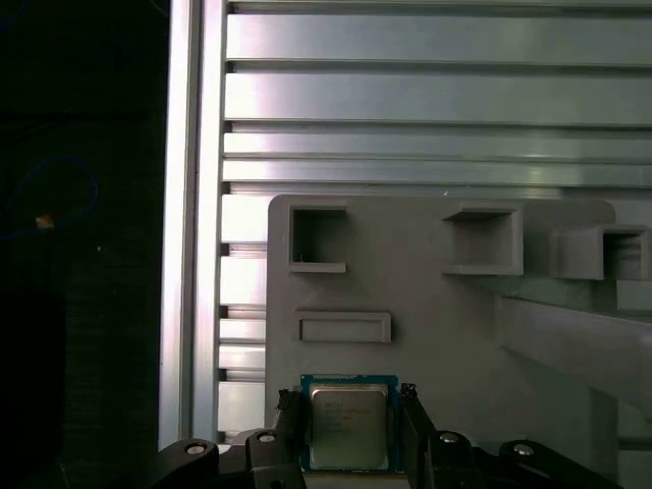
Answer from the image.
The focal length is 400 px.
Question: Find the depth of the grey parts tray near (428, 305). Report lengths in centimetres.
Answer: Roughly 24.9 centimetres

Question: Which is at a greater distance from the camera, the cpu near (347, 426) or the spot at (277, 125)?
Answer: The spot at (277, 125)

Question: What's the z-distance of the spot at (390, 309) from the camera? Report lengths in centimetres.
Answer: Roughly 24.9 centimetres

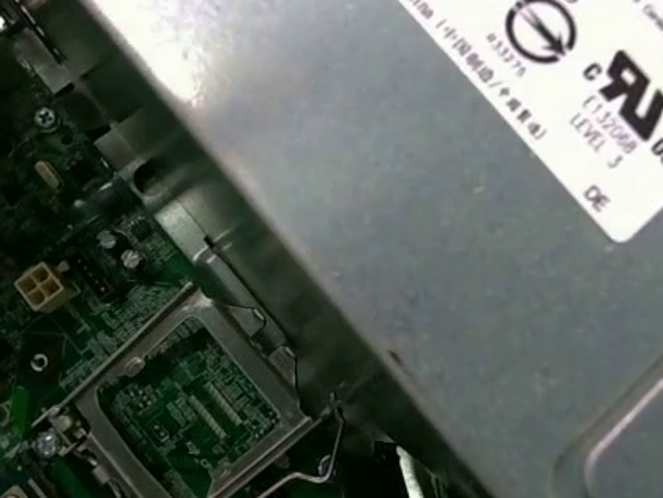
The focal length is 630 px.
Question: Find the depth of the socket near (183, 408). Report lengths in centimetres.
Answer: Roughly 17.8 centimetres

Question: Which is at a greater distance from the camera, the spot at (280, 467) or the large grey power-supply box near (460, 163)?
Answer: The spot at (280, 467)

Question: What's the z-distance of the spot at (123, 293) from the camera? Report lengths in centimetres.
Answer: Roughly 18.0 centimetres

